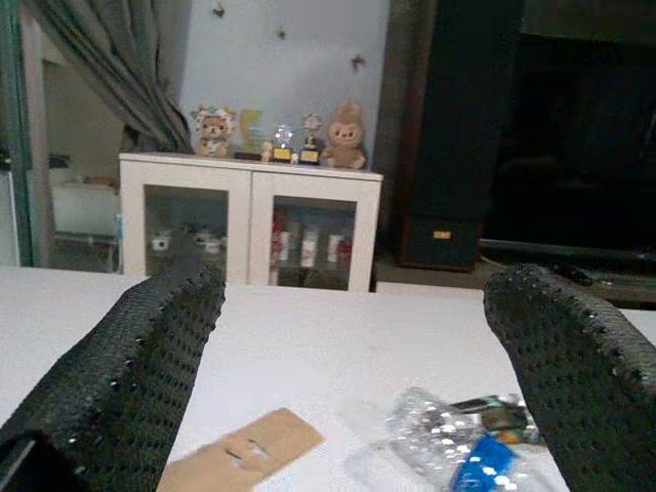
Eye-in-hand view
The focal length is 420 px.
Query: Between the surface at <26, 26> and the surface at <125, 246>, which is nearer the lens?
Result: The surface at <125, 246>.
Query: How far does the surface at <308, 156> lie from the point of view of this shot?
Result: 1.32 meters.
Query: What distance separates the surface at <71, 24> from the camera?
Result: 1.20 meters.
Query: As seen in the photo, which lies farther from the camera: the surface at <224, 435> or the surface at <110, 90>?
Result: The surface at <110, 90>.
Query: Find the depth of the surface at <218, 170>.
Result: 1.07 meters.
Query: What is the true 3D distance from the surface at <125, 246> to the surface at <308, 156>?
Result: 0.60 meters.
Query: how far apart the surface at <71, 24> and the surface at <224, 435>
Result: 1.35 meters.
